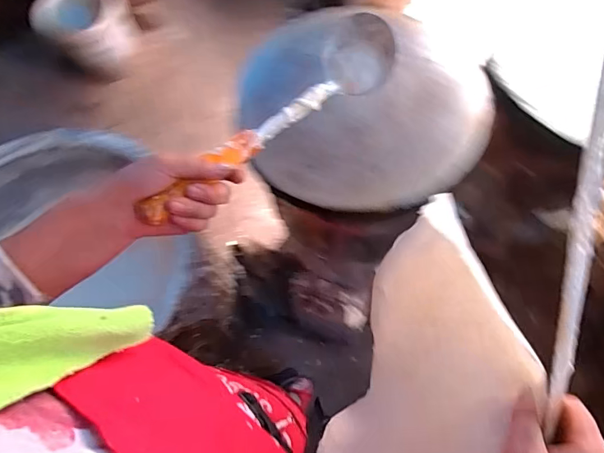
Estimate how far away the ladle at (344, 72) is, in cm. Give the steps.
Edge pixels: (155, 226), (382, 19)
Actual size ≈ 30.9 cm
Apparent size = √((382 − 155)² + (226 − 19)²) = 307 px
Focal length ≈ 430 px
Distance from the camera = focal length × actual size ÷ apparent size = 430 × 30.9 ÷ 307 = 43.3 cm
